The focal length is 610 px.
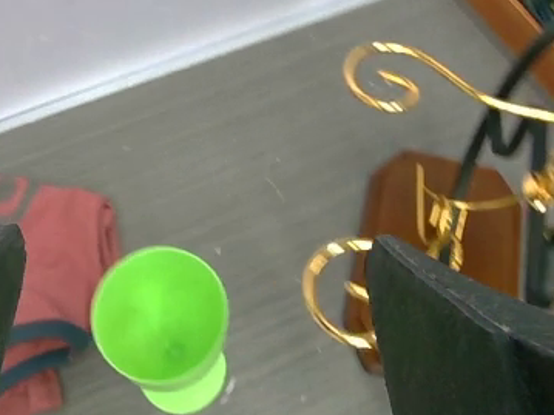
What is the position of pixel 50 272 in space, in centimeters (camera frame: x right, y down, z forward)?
(-19.9, 5.7, 51.3)

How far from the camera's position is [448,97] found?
648 mm

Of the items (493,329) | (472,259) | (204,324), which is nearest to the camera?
(493,329)

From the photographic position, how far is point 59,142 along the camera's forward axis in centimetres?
59.9

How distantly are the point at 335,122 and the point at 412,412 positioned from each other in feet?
1.710

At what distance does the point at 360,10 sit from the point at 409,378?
0.633m

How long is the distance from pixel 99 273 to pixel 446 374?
44.7 cm

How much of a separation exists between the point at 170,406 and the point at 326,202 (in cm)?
23.3

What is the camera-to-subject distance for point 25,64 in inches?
22.59

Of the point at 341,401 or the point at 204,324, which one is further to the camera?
the point at 341,401

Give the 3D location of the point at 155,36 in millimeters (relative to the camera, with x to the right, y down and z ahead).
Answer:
(-130, -183, 626)

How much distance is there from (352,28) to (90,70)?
0.969 feet

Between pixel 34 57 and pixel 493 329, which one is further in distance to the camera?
pixel 34 57

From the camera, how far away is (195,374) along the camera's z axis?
0.358m

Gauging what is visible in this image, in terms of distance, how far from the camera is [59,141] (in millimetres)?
599

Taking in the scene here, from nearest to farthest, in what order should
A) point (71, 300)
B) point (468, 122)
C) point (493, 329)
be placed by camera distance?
point (493, 329), point (71, 300), point (468, 122)

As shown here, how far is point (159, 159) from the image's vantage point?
598mm

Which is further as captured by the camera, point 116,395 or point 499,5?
point 499,5

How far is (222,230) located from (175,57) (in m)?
0.216

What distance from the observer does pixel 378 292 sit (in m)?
0.144

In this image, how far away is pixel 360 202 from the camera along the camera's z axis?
59.0 centimetres

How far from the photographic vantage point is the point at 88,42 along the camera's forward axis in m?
0.590

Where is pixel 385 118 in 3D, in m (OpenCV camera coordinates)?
(0.109, -0.093, 0.634)
